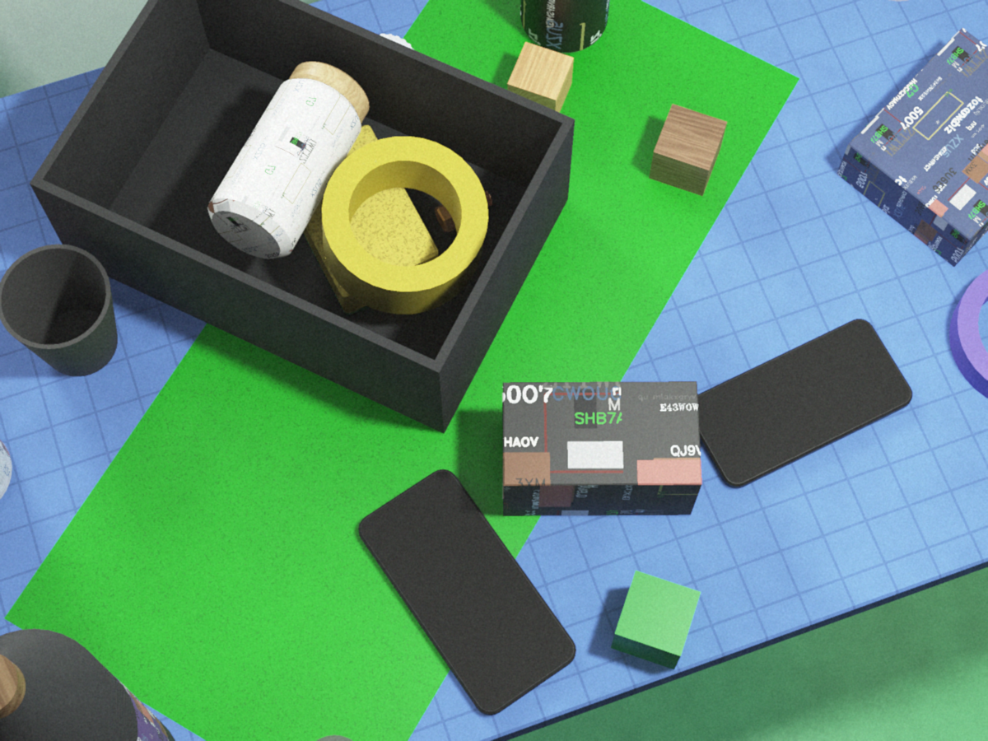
Q1. Judging from the image, how far is pixel (293, 226) from the phone at pixel (467, 592)?
Options: 0.27 metres | 0.56 metres | 0.13 metres
A1. 0.27 metres

Q2. How far would I have to move to get from pixel (357, 204) to pixel (659, 698) in a straight line?
Options: 3.72 metres | 7.39 metres | 1.88 metres | 0.94 metres
A2. 0.94 metres

Q3. what is distance of the phone at pixel (467, 592) to the camera
Options: 1.95 metres | 0.72 metres | 1.19 metres | 3.21 metres
A3. 1.19 metres

Q4. What's the z-distance of pixel (293, 226) from the camera?
Options: 0.73 metres | 1.94 metres | 1.19 metres
A4. 1.19 metres

